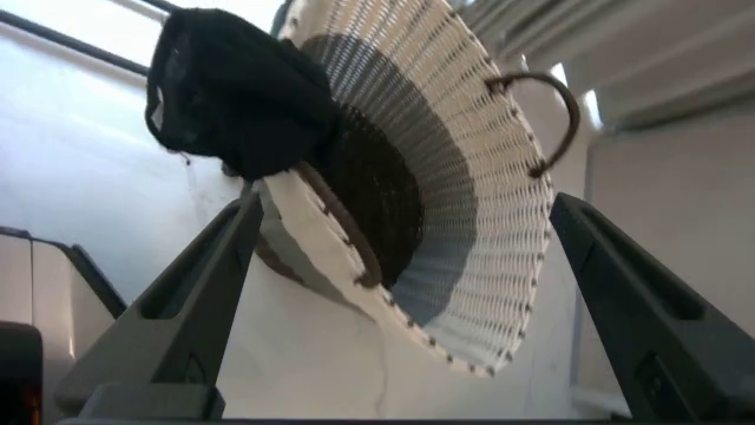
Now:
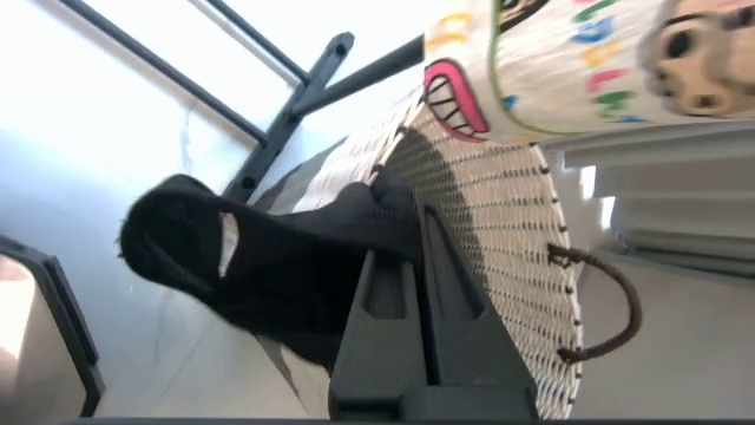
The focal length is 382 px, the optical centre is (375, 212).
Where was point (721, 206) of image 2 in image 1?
[695, 58]
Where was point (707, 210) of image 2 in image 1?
[683, 68]
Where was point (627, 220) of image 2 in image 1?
[614, 108]
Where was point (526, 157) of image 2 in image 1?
[440, 23]
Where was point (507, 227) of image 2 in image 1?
[454, 98]
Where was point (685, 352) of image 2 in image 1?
[706, 209]
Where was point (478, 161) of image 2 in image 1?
[410, 48]
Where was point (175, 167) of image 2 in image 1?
hidden
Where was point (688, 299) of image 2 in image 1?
[695, 160]
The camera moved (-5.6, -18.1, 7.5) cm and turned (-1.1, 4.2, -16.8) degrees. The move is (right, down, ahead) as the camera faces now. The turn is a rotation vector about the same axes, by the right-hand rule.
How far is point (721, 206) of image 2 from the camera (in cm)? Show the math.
Same point in image 1: (695, 58)
Lens distortion: small
Without the rotation = (695, 58) rotated by (1.1, -4.2, 16.8) degrees = (681, 149)
Shift in y = 149 - 206 = -57 px
Pixels from centre = 149 - 212 = -63 px
Depth = (focal length * move down - pixels from centre * move ahead) / shift = (382 * (-18.1) - (-63) * 7.5) / (-57) = (-6914.2 - (-472.5)) / (-57) = -6441.7 / (-57) = 113.0 cm
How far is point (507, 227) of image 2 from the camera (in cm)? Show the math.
Same point in image 1: (454, 98)
Lens distortion: small
Without the rotation = (454, 98) rotated by (1.1, -4.2, 16.8) degrees = (456, 115)
Shift in y = 115 - 227 = -112 px
Pixels from centre = 115 - 212 = -97 px
Depth = (focal length * move down - pixels from centre * move ahead) / shift = (382 * (-18.1) - (-97) * 7.5) / (-112) = (-6914.2 - (-727.5)) / (-112) = -6186.7 / (-112) = 55.2 cm
